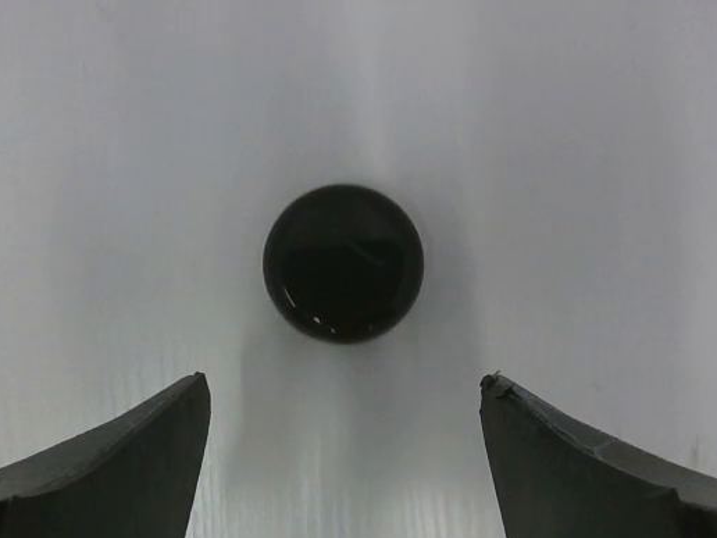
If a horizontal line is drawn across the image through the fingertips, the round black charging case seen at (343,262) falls above it.
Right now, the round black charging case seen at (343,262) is 3.9 cm from the gripper tips.
